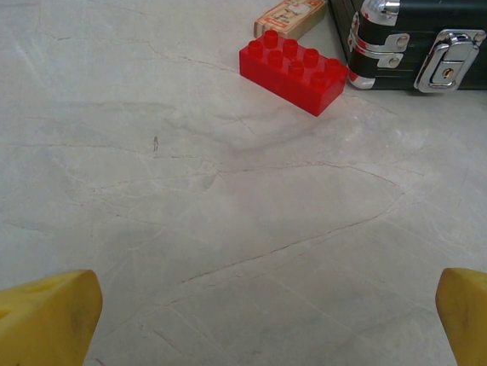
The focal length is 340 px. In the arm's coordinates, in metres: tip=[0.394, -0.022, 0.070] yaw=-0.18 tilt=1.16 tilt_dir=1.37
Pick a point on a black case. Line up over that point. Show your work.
Black case: pixel (427, 24)
Spot straight below the gripper: (261, 334)
Error right in the image ≈ 0.085 m
Error up in the image ≈ 0.134 m
Image right, in the arm's axes = (cos(yaw), sin(yaw)) = (cos(-0.18), sin(-0.18)) = (0.984, -0.179)
Image up, in the arm's axes = (-sin(yaw), cos(yaw)) = (0.179, 0.984)
Move = error right × image right + error up × image up = 0.085 × (0.984, -0.179) + 0.134 × (0.179, 0.984) = (0.108, 0.117) m
Target = tip + move = (0.394, -0.022) + (0.108, 0.117) = (0.502, 0.095) m
Distance to move = √(0.108² + 0.117²) = 0.159 m
Lined up before the move (within 0.02 m)? 0.159 ≥ 0.02, so no
